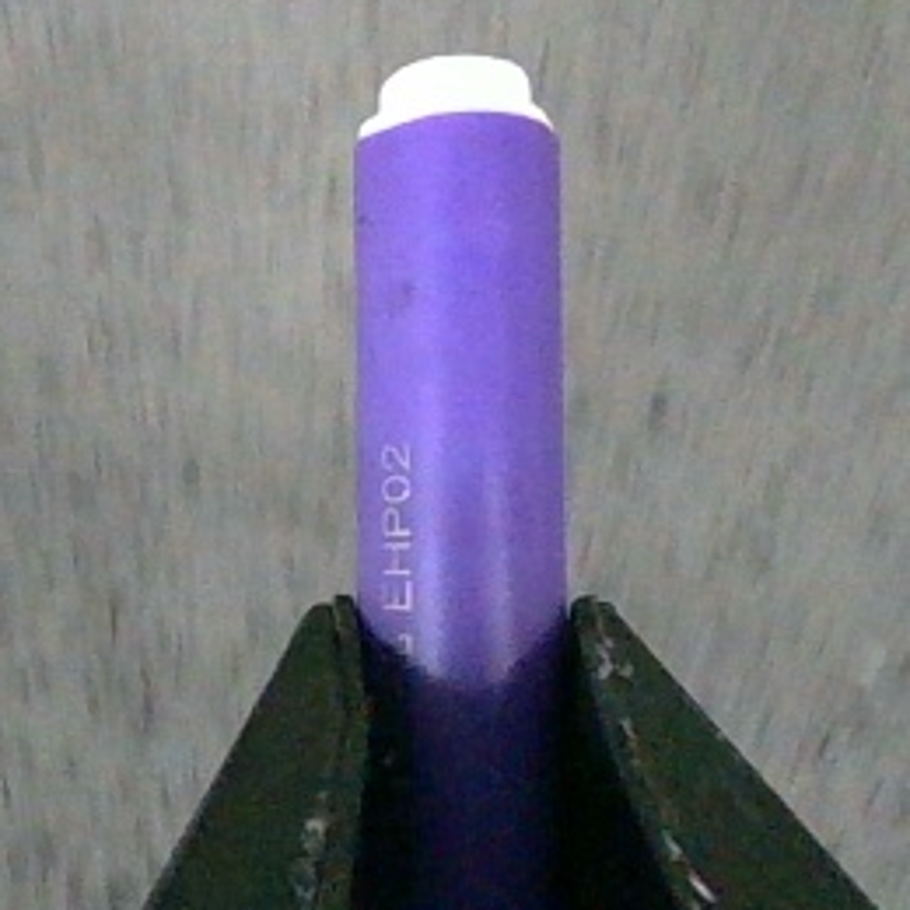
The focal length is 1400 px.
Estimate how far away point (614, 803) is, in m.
0.078
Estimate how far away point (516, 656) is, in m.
0.088
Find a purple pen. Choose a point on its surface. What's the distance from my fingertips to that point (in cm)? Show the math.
Where the fingertips would meet: at (443, 660), depth: about 10.2 cm
Purple pen: at (456, 197), depth: about 9.6 cm
Ahead = object depth - fingertip depth = 9.6 - 10.2 = -0.6 cm
Right of the fingertips: about 0.0 cm
Down from the fingertips: about -3.3 cm
Total distance = sqrt(ahead^2 + right^2 + down^2) = sqrt((-0.6)^2 + 0.0^2 + (-3.3)^2) = 3.4 cm
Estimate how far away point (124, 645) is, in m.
0.180
